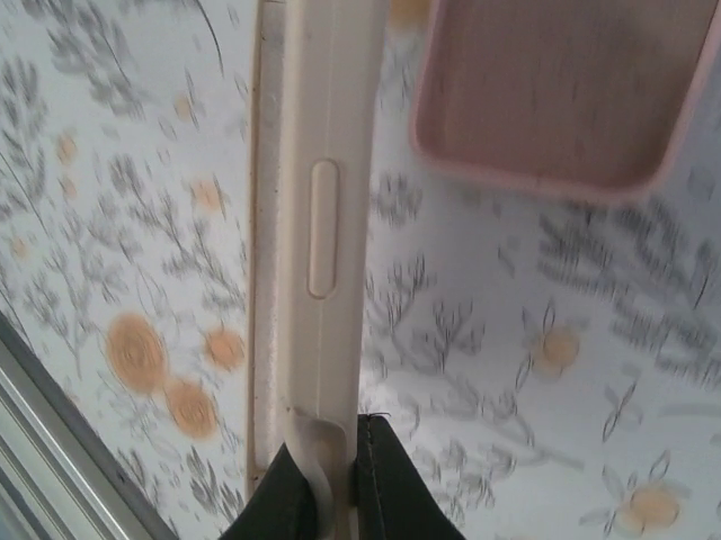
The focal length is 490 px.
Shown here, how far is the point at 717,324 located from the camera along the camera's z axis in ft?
0.475

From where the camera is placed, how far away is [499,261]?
0.164 metres

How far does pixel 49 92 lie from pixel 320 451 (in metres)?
0.246

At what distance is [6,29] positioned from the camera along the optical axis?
23.2 centimetres

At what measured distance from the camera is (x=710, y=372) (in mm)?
147

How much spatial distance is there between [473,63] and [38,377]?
0.276 meters

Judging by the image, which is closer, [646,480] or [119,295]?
[646,480]

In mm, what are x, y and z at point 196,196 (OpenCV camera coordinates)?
(-71, -32, 204)

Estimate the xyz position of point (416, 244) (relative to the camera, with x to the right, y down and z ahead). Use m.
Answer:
(0.019, -0.009, 0.173)

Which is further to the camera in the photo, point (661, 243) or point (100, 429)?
point (100, 429)

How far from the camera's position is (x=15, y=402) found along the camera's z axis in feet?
0.890

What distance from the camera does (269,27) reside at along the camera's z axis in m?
0.185

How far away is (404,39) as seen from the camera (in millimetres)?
164

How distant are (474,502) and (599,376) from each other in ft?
0.215

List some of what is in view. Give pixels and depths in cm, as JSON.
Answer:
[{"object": "cream phone case", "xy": [326, 169], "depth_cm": 5.4}, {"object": "pink case", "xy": [562, 90], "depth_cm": 14.9}]

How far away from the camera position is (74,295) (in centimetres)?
24.2

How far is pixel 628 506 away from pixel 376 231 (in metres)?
0.123

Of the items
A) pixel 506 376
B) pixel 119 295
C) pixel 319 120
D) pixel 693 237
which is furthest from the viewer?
pixel 119 295
